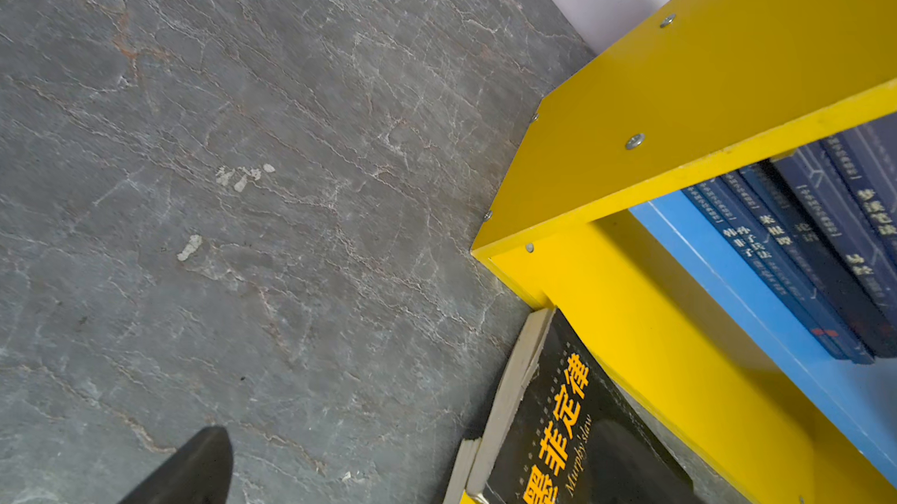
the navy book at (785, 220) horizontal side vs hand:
right
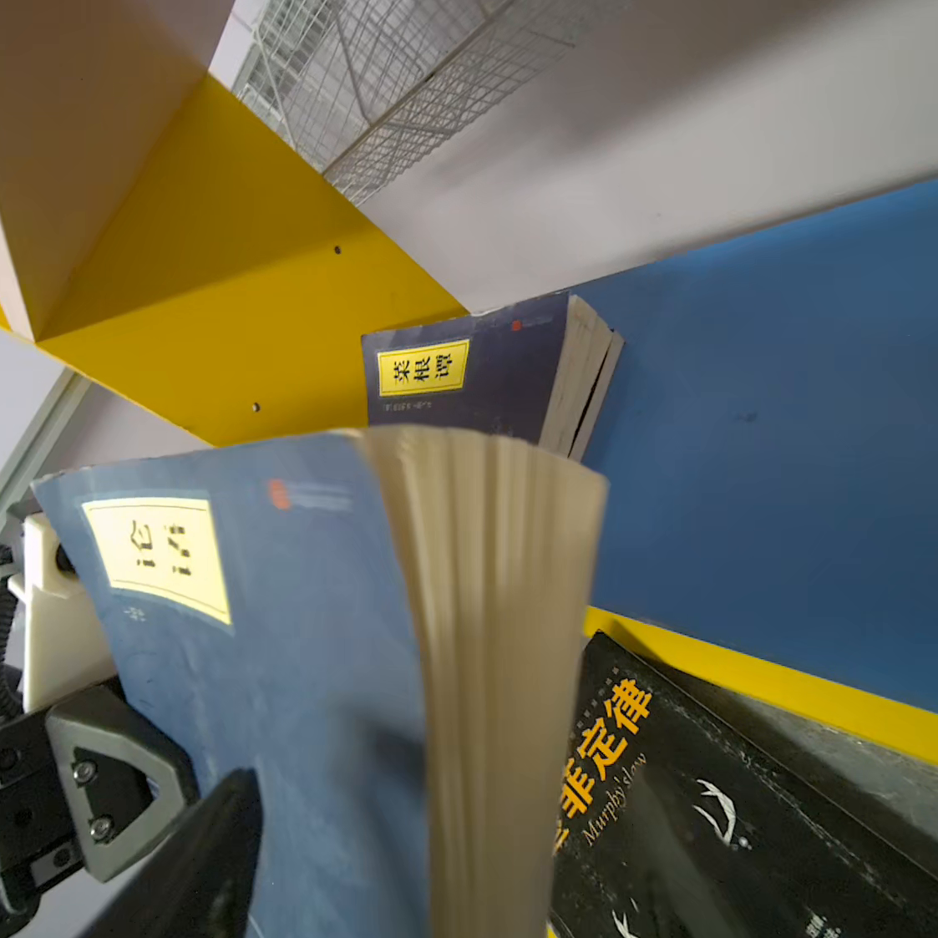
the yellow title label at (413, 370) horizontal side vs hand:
left
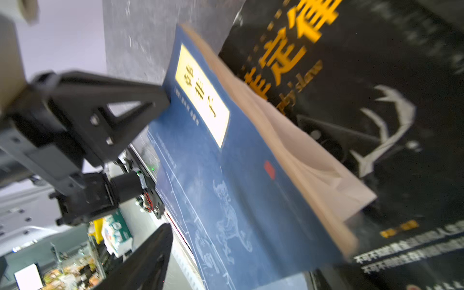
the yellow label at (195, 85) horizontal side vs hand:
left
